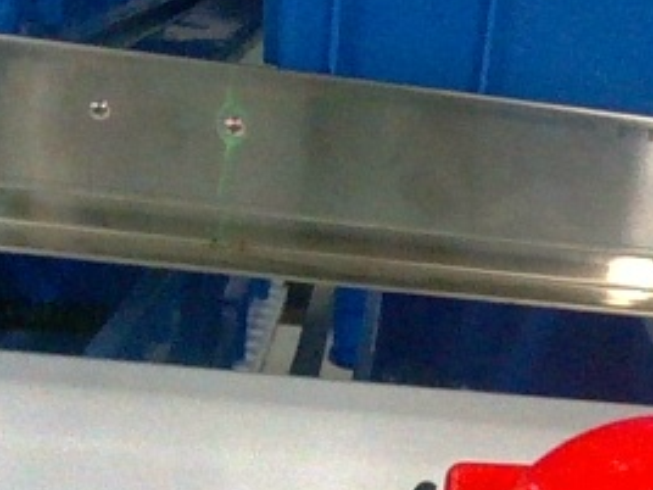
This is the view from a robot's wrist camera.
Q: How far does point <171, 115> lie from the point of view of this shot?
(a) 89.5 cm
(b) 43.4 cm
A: (b)
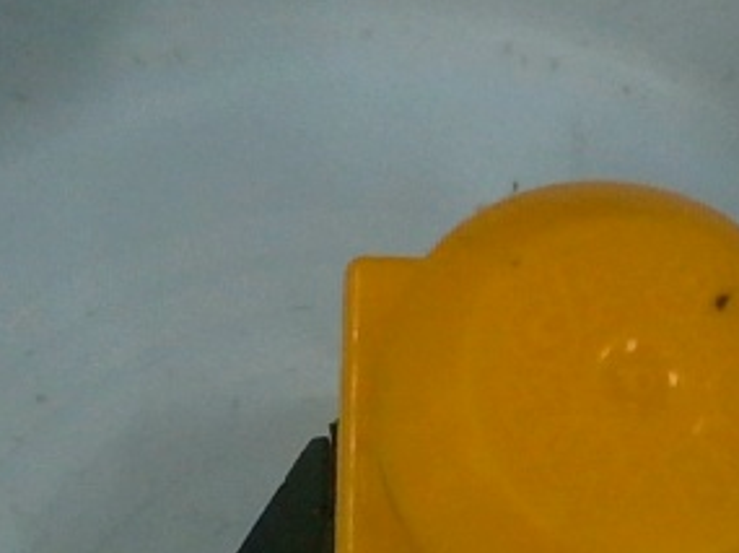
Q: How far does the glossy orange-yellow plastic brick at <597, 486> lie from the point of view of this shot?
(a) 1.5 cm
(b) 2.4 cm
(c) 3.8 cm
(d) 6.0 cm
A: (d)
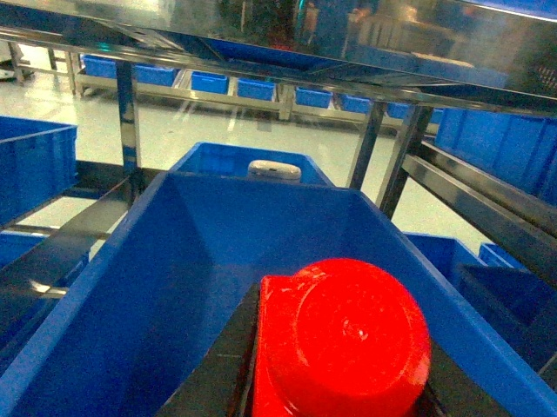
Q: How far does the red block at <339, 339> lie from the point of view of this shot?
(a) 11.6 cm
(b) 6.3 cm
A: (b)
